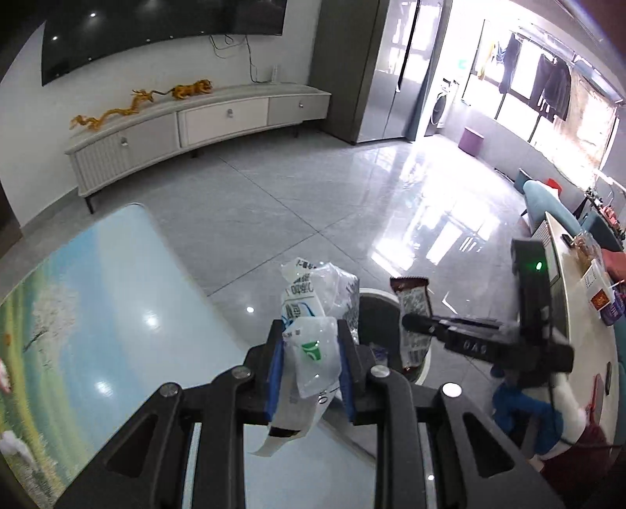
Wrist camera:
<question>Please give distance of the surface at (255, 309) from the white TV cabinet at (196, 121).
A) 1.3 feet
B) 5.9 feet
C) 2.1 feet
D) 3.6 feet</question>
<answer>D</answer>
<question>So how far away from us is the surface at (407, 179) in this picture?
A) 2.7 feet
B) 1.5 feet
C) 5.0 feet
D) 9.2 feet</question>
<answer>C</answer>
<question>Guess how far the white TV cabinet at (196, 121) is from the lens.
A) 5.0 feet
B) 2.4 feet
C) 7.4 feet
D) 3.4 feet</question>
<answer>D</answer>
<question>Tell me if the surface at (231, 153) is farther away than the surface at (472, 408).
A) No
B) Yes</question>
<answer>B</answer>
